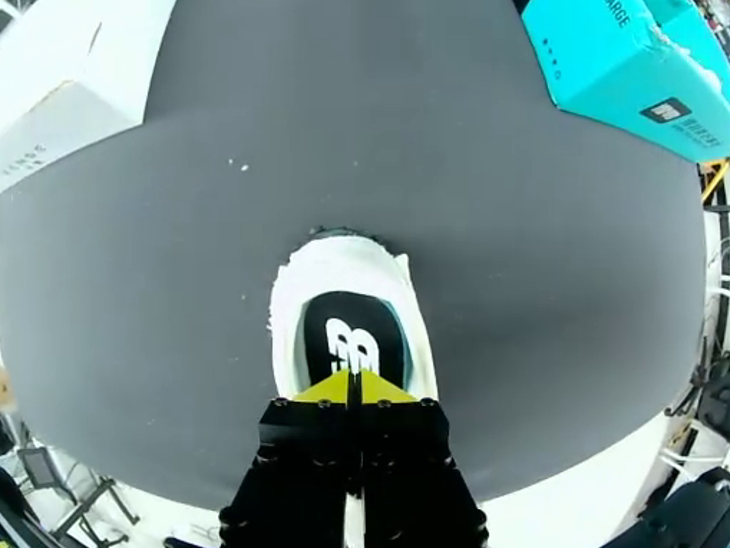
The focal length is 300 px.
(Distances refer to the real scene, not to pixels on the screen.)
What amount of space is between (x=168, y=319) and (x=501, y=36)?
1.376 feet

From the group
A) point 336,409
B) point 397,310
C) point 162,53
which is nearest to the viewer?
point 336,409

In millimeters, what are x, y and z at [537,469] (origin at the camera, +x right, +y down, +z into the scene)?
(195, 222, 248)

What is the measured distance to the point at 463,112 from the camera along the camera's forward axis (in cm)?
22.2

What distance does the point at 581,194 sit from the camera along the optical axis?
23.2 centimetres

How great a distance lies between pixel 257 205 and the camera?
0.22 m

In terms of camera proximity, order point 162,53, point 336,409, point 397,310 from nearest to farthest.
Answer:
point 336,409
point 397,310
point 162,53

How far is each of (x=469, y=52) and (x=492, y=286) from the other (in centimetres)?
21.9

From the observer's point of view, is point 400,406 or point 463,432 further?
point 463,432

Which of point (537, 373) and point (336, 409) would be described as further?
point (537, 373)

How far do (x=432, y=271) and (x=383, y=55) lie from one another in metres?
0.19

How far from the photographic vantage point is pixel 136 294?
0.700 ft

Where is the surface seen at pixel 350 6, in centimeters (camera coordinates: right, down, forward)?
(-1.2, -25.8, 20.9)

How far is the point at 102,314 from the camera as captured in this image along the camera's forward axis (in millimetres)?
212

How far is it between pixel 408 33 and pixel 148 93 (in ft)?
0.85

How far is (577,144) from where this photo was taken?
23.0 cm

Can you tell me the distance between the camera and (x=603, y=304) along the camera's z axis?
0.24 metres

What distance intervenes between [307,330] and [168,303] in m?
0.15

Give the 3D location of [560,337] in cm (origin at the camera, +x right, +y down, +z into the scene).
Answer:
(18.3, 6.1, 23.8)

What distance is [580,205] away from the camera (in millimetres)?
233

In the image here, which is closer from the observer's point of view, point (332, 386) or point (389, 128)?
point (332, 386)

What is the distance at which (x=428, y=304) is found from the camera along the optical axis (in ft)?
0.75

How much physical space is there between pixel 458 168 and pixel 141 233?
0.27m
